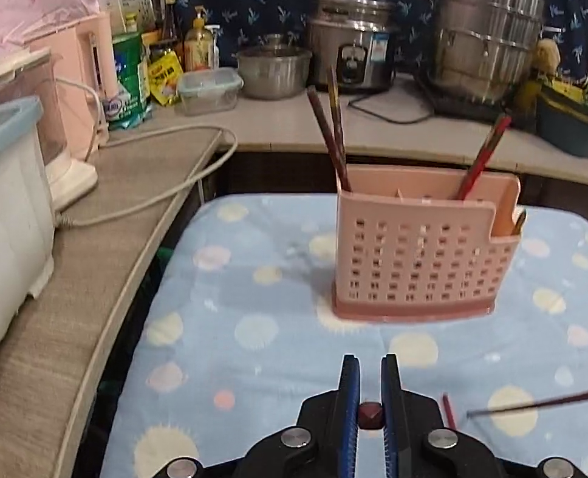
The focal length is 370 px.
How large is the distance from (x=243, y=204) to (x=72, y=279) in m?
0.289

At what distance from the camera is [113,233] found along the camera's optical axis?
16.17 inches

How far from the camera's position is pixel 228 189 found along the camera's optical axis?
855 millimetres

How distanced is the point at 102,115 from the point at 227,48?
0.681 m

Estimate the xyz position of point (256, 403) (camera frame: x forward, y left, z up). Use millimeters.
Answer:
(310, 38, -144)

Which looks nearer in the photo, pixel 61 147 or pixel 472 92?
pixel 61 147

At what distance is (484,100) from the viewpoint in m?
0.778

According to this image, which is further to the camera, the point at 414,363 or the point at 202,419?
the point at 414,363

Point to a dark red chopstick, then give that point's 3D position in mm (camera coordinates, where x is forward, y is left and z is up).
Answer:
(370, 415), at (97, -20, -50)

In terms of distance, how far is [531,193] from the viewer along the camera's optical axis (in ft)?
2.625

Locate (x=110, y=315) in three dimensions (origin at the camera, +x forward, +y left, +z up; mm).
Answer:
(314, 174, -66)

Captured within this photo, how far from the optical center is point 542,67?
790 mm

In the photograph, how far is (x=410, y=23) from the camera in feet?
3.289

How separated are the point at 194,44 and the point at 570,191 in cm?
108.7

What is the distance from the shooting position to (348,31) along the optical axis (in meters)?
0.796

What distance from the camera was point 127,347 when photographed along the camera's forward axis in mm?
375

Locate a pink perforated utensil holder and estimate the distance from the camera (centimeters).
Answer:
(421, 254), 32.9 centimeters

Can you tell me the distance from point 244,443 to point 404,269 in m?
0.215

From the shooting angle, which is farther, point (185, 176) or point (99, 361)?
point (185, 176)

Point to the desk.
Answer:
[260, 360]
